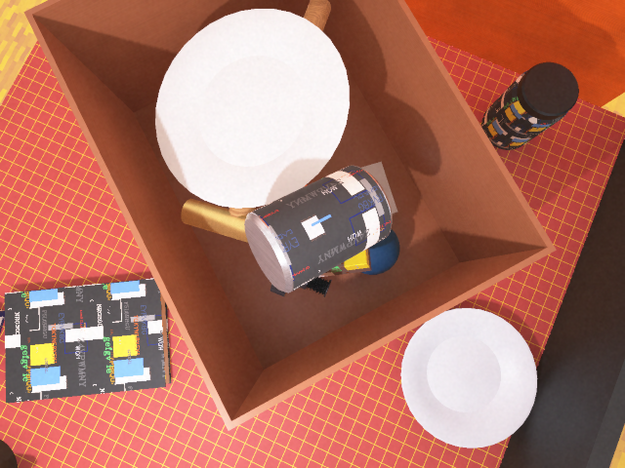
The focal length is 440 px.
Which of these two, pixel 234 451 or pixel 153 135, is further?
pixel 153 135

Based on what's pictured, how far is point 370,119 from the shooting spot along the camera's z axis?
1.955 feet

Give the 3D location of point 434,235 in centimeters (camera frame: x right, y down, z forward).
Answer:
(16.1, 0.2, 57.6)

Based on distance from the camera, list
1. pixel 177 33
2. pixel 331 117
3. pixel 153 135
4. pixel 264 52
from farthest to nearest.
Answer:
pixel 153 135 > pixel 177 33 > pixel 264 52 > pixel 331 117

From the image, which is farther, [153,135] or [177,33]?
[153,135]

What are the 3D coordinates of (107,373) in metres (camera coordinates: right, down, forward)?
(-0.253, 0.173, 0.538)

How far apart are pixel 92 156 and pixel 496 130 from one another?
53.7 cm

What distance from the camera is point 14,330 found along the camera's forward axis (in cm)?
54.5

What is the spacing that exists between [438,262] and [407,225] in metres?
0.063

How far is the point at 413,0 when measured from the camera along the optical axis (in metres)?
0.682

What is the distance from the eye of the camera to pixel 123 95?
1.813 feet

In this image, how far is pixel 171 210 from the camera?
0.515 meters

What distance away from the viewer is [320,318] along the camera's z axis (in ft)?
1.848

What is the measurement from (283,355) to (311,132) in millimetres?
293

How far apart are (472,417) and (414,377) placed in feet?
0.287

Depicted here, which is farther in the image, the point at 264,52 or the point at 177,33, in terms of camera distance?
the point at 177,33

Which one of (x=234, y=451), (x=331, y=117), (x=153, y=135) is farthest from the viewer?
(x=153, y=135)

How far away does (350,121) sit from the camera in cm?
59.6

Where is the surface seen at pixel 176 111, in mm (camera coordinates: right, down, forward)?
(-140, -126, 448)

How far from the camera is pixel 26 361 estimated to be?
54.1 centimetres

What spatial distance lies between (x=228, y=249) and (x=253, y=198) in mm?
178

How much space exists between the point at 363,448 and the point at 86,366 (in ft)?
1.180

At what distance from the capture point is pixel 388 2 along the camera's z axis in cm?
40.1
